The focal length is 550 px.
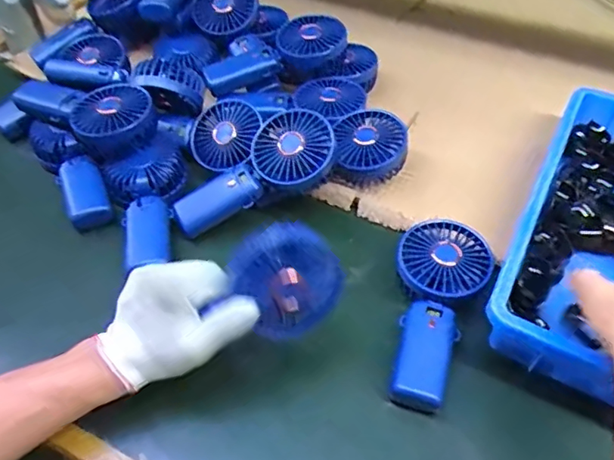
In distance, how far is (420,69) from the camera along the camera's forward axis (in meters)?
0.86

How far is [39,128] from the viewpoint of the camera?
65.8 cm

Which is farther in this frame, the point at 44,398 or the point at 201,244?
the point at 201,244

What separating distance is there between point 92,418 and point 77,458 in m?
0.03

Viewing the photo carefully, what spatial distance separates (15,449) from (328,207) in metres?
0.37

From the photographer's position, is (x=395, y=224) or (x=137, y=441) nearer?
(x=137, y=441)

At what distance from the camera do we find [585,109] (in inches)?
24.95

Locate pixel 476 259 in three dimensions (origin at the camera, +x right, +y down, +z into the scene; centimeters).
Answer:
(16.0, 2.8, 51.9)

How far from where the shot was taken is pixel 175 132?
65.4cm

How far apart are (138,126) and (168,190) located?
0.249 feet

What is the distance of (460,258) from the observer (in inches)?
20.28

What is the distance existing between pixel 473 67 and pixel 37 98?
61.4 cm

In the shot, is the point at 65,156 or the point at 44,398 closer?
the point at 44,398

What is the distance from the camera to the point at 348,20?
1.12 meters

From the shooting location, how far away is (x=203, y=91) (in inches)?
26.86

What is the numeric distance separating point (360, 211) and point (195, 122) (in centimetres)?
21.7

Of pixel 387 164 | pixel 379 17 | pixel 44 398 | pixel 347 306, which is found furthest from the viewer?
pixel 379 17

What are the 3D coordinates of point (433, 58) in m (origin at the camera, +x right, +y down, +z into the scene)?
(0.196, -0.265, 0.850)

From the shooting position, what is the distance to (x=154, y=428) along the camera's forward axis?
0.46 metres

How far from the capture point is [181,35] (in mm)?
757

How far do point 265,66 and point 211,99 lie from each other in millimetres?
82

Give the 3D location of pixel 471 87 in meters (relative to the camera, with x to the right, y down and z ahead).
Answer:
(0.252, -0.219, 0.843)

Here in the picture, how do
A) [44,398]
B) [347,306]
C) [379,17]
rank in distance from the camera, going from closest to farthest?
[44,398] < [347,306] < [379,17]
